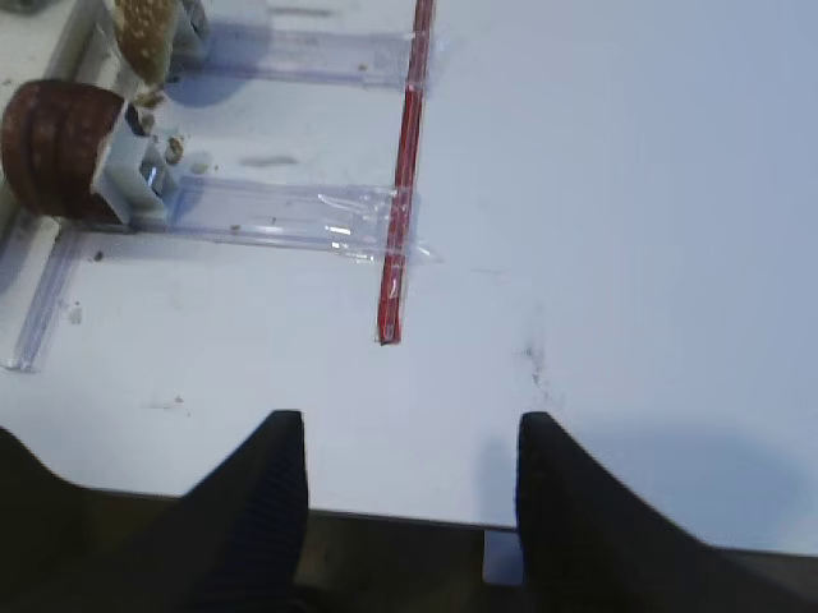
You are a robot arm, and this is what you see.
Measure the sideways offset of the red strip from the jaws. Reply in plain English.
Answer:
Close to 0.6 cm right.
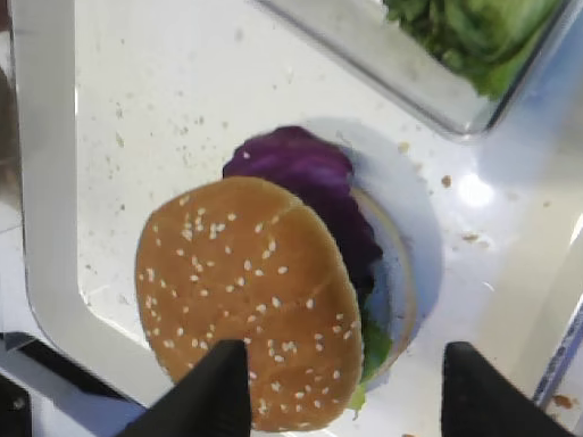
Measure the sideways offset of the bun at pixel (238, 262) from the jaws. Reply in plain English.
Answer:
Close to 3.2 cm left.
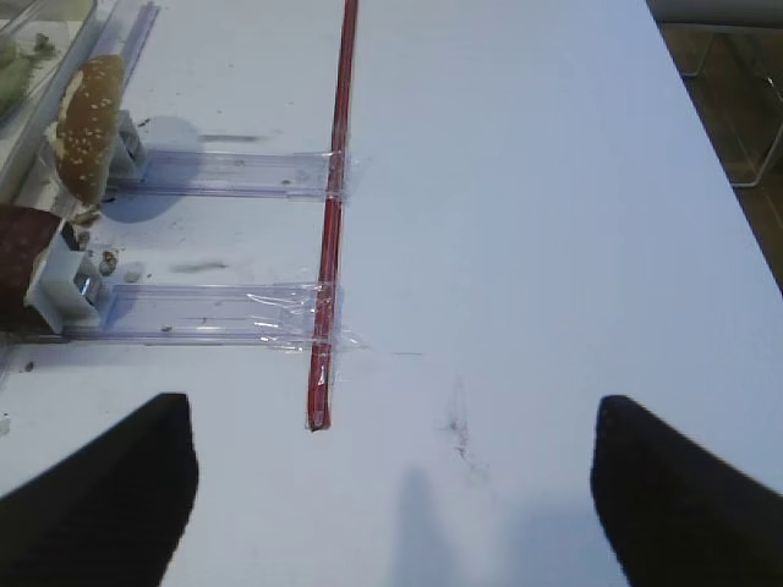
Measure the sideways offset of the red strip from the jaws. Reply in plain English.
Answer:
Close to 3.7 cm left.
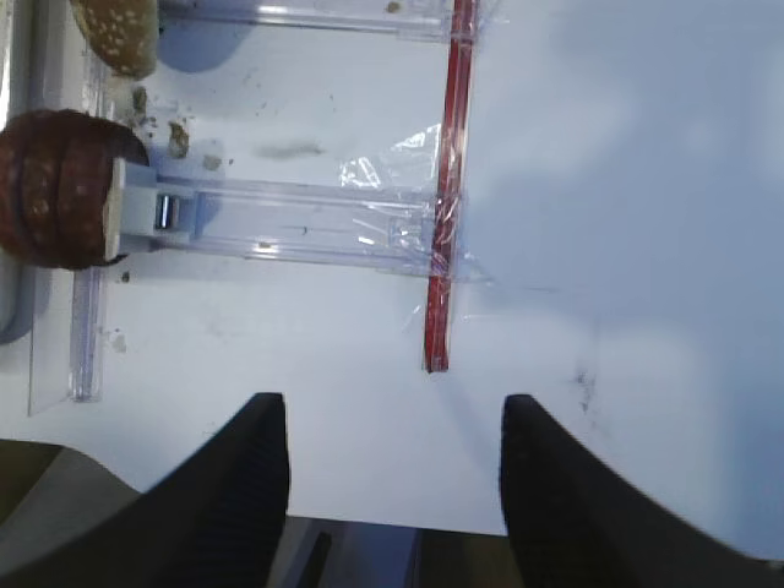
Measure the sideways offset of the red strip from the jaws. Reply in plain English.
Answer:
Close to 3.2 cm right.
